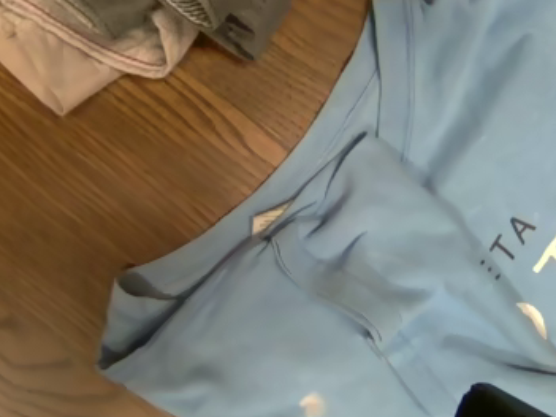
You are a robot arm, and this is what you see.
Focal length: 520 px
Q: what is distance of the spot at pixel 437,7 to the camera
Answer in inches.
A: 11.1
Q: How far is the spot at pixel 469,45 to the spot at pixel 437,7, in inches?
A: 1.0
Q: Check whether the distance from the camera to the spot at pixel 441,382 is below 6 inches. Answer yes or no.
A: No
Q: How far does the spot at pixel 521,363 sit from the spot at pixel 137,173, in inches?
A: 9.2
